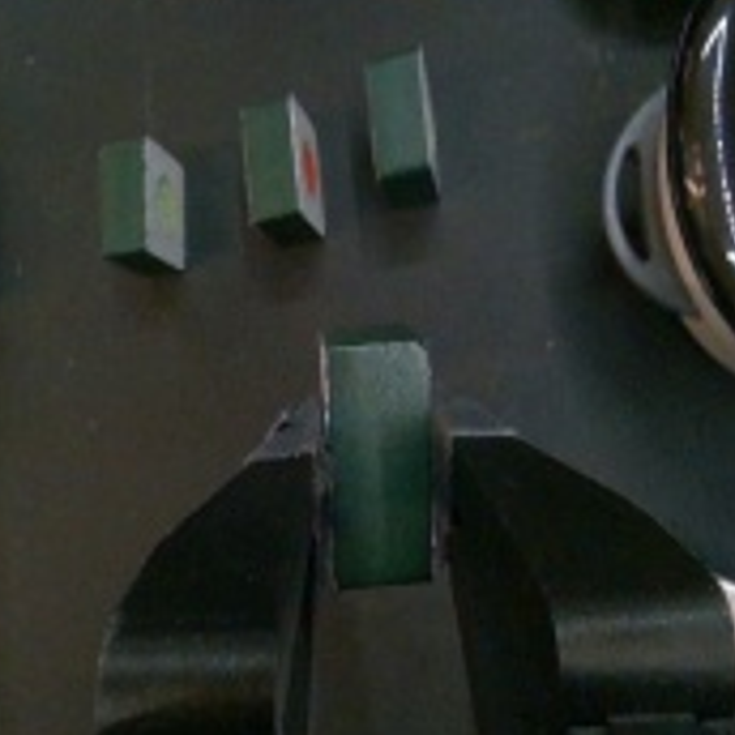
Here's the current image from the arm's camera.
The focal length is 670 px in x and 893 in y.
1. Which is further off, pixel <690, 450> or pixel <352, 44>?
pixel <352, 44>
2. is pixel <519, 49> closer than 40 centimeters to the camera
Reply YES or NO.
YES
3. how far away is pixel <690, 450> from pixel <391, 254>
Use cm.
roughly 13.2 centimeters
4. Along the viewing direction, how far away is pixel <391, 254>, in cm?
roughly 29.0 centimeters
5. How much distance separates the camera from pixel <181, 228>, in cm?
roughly 30.6 centimeters
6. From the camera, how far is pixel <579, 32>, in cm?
roughly 28.5 centimeters
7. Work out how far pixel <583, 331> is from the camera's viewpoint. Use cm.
roughly 27.2 centimeters
